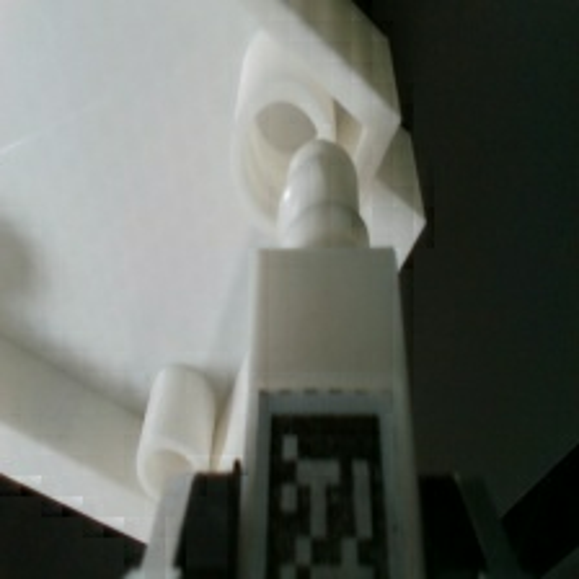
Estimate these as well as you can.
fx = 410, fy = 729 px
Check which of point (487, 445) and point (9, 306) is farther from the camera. Point (487, 445).
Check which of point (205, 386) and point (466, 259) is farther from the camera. Point (205, 386).
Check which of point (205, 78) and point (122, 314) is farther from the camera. Point (122, 314).
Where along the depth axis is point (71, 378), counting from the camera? Around 20.8 cm.
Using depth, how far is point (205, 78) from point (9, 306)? Around 12.0 cm.
